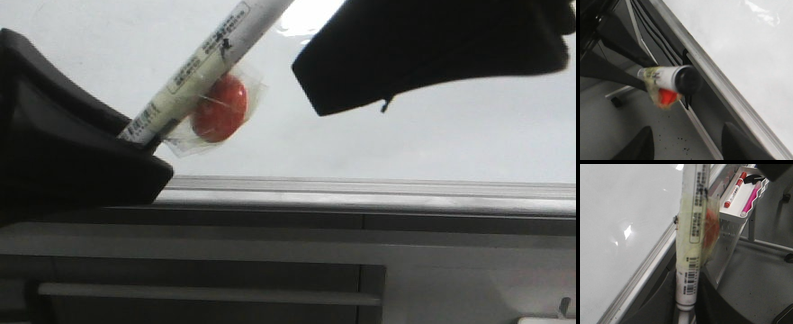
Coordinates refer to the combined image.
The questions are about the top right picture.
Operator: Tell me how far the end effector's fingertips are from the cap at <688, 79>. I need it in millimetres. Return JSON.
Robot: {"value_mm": 39}
